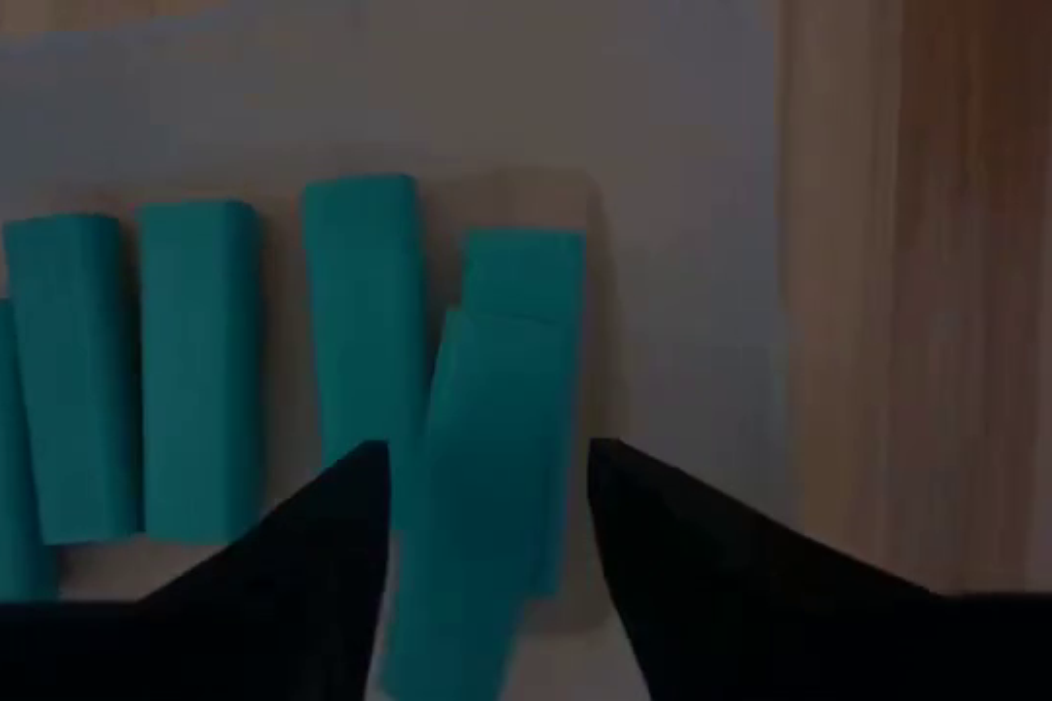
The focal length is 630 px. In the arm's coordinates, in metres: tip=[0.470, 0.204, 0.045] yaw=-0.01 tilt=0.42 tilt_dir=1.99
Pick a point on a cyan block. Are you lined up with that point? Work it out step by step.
Cyan block: pixel (478, 485)
Spot straight below the gripper: (499, 457)
Error right in the picture: about -0.004 m
Error up in the picture: about -0.006 m
Picture right, in the arm's axes = (cos(yaw), sin(yaw)) = (cos(-0.01), sin(-0.01)) = (1.000, -0.010)
Picture up, in the arm's axes = (-sin(yaw), cos(yaw)) = (0.010, 1.000)
Move = error right * picture right + error up * picture up = -0.004 * (1.000, -0.010) + (-0.006) * (0.010, 1.000) = (-0.004, -0.006) m
Target = tip + move = (0.470, 0.204) + (-0.004, -0.006) = (0.466, 0.198) m
Length of the move = sqrt((-0.004)^2 + (-0.006)^2) = 0.007 m
Lined up (within 0.02 m)? 0.007 < 0.02, so yes
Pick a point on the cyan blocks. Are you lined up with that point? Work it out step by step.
Cyan blocks: pixel (197, 370)
Spot straight below the gripper: (499, 457)
Error right in the picture: about -0.065 m
Error up in the picture: about 0.016 m
Picture right, in the arm's axes = (cos(yaw), sin(yaw)) = (cos(-0.01), sin(-0.01)) = (1.000, -0.010)
Picture up, in the arm's axes = (-sin(yaw), cos(yaw)) = (0.010, 1.000)
Move = error right * picture right + error up * picture up = -0.065 * (1.000, -0.010) + 0.016 * (0.010, 1.000) = (-0.065, 0.017) m
Target = tip + move = (0.470, 0.204) + (-0.065, 0.017) = (0.405, 0.221) m
Length of the move = sqrt((-0.065)^2 + 0.017^2) = 0.067 m
Lined up (within 0.02 m)? 0.067 >= 0.02, so no
